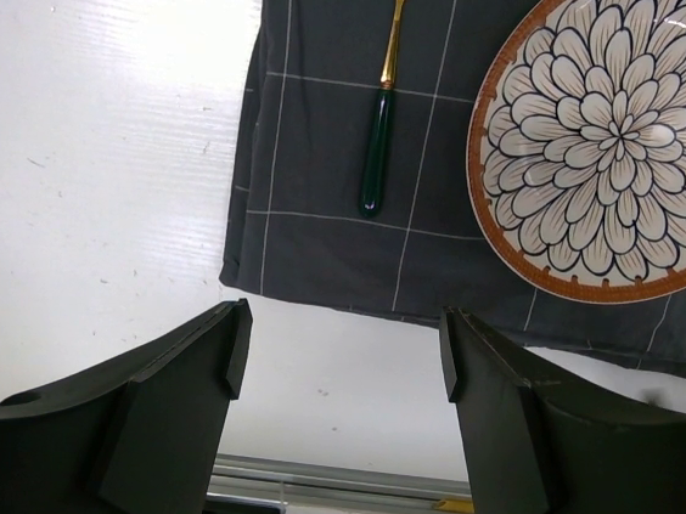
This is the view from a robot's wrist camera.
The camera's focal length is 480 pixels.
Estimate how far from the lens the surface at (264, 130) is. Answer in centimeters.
Measured from the camera, the surface at (264, 130) is 30.3 centimeters away.
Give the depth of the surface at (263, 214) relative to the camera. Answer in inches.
From the viewpoint of this photo, the surface at (263, 214) is 12.8 inches away.
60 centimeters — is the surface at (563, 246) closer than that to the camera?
Yes
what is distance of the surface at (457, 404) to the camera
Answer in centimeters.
Measured from the camera, the surface at (457, 404) is 13.1 centimeters away.
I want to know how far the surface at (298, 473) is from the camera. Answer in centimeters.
Measured from the camera, the surface at (298, 473) is 43.5 centimeters away.
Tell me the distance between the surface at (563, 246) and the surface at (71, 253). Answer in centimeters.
Between the surface at (563, 246) and the surface at (71, 253), the distance is 34.9 centimeters.
